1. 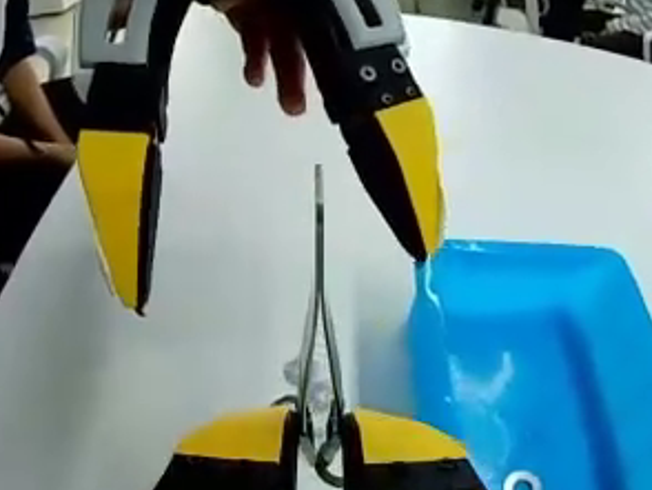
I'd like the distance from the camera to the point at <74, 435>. 7.3 in
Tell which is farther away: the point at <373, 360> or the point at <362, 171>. the point at <373, 360>
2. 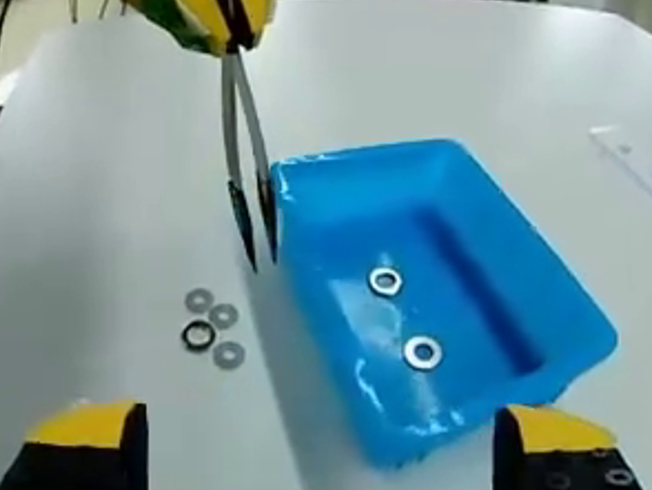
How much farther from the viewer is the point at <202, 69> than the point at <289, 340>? 8.5 in
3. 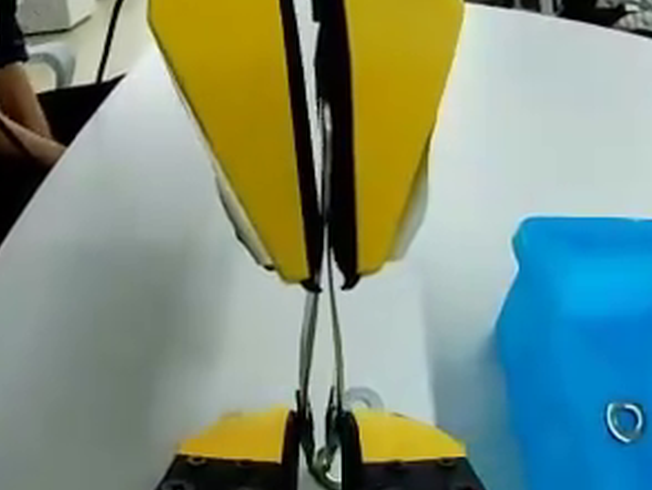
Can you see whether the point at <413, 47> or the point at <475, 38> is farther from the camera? the point at <475, 38>
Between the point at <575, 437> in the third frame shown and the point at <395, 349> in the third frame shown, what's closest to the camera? the point at <575, 437> in the third frame shown
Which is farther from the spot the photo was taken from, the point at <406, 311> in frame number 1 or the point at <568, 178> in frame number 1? the point at <568, 178> in frame number 1
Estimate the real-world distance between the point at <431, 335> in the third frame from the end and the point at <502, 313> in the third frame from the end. 3.1 in
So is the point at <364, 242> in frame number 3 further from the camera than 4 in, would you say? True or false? false
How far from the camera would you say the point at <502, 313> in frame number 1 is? 9.8 in
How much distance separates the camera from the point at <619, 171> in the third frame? 10.8 in
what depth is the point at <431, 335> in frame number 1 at 7.5 in
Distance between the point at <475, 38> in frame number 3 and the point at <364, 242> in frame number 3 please 18.0 in
